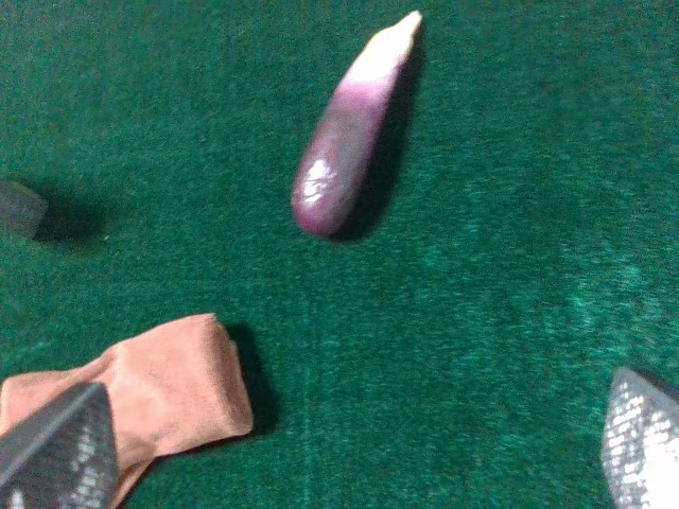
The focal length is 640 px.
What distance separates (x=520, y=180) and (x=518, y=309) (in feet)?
0.28

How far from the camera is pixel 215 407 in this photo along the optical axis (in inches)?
15.59

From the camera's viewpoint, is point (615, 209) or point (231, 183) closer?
point (615, 209)

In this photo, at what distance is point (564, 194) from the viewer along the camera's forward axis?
1.405ft

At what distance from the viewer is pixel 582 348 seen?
407 mm

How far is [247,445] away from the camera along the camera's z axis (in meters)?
0.43

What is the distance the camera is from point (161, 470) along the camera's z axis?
1.424 ft

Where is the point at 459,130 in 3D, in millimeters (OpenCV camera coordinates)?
(82, -86, 449)

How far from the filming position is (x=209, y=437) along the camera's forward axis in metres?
0.41

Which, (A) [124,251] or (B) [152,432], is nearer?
(B) [152,432]

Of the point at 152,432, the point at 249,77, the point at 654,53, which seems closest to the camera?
the point at 152,432

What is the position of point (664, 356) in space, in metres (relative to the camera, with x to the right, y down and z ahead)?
(0.197, 0.062, 0.398)

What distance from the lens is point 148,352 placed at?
41.7cm

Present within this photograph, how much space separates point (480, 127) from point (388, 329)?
0.501 ft

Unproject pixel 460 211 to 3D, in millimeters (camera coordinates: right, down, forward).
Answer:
(80, -29, 437)

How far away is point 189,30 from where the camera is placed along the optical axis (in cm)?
50.2

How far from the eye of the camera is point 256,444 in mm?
427

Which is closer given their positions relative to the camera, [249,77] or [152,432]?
[152,432]

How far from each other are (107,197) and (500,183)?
0.932 feet

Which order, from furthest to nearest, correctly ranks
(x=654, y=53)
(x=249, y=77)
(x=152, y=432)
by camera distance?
(x=249, y=77) > (x=654, y=53) > (x=152, y=432)

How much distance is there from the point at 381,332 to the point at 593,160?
0.18 m

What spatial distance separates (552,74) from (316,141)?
0.558 feet

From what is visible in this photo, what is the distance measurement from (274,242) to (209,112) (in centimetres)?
11.4
